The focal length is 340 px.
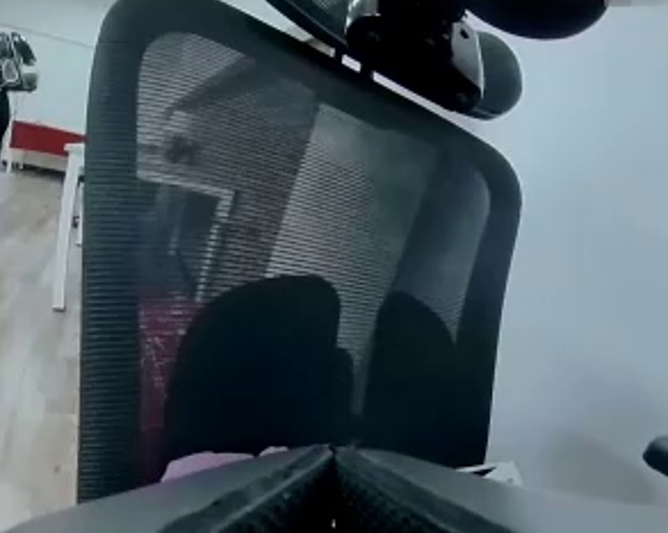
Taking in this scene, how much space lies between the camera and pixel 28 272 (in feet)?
5.593

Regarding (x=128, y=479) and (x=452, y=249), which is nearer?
(x=128, y=479)

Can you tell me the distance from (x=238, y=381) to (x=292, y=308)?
7.2 cm

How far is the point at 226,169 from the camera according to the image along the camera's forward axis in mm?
252

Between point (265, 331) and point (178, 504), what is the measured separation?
195 mm

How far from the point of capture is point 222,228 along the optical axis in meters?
0.247

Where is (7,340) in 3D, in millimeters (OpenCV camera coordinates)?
(-1397, 298, 1120)

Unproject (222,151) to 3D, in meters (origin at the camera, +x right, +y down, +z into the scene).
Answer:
(-0.085, -0.089, 0.251)

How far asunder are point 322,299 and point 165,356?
0.133m

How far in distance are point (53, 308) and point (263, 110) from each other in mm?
1882

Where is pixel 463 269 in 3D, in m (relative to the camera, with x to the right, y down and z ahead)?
(0.149, 0.003, 0.383)

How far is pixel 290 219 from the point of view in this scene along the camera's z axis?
0.915ft

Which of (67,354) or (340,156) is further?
(67,354)

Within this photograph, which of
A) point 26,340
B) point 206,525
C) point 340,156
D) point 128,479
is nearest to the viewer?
point 206,525

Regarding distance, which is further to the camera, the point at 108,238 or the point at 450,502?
the point at 108,238

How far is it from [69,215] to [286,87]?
5.442 feet

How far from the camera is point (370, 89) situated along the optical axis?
32.9cm

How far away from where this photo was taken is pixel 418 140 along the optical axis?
1.178 ft

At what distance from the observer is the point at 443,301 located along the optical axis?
14.31 inches

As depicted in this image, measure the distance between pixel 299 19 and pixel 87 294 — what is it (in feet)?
0.899

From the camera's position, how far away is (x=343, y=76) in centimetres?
31.2

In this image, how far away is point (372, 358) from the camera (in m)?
0.313

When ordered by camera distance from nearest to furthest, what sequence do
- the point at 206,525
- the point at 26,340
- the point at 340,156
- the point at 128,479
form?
the point at 206,525 → the point at 128,479 → the point at 340,156 → the point at 26,340
